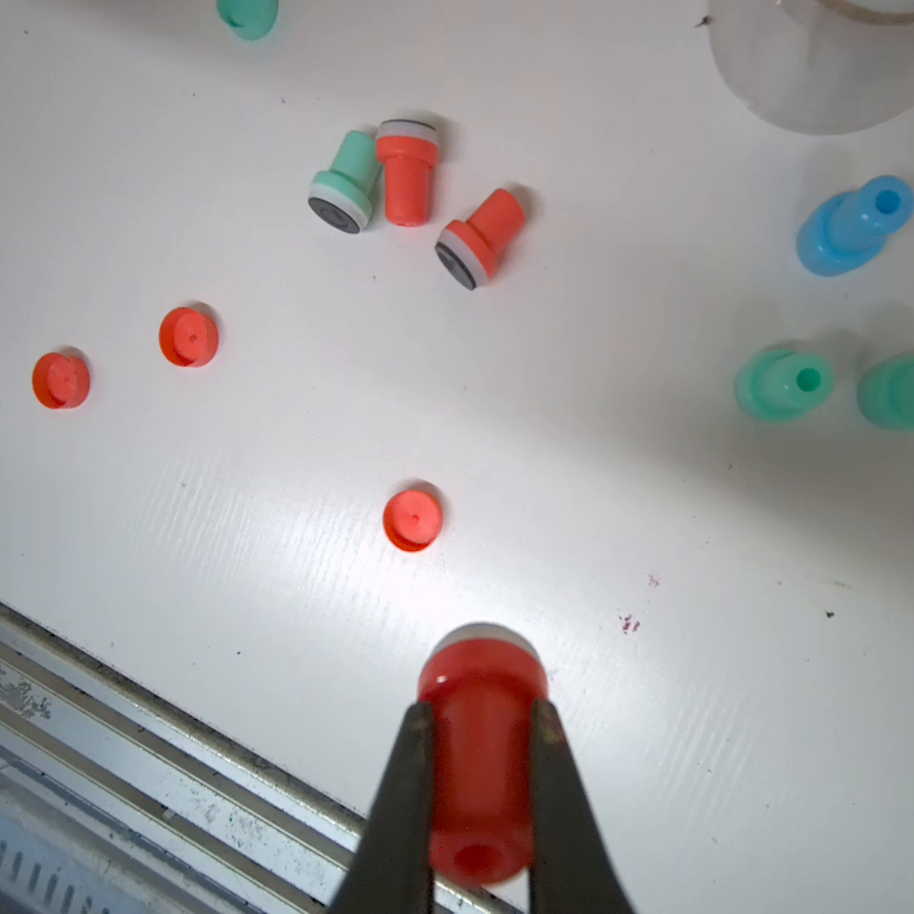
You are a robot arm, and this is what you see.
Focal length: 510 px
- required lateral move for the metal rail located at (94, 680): left
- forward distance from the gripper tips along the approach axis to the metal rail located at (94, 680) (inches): 4.8
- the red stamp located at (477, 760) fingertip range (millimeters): 17
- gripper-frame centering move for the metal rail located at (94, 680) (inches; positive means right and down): (-8.0, 5.2)
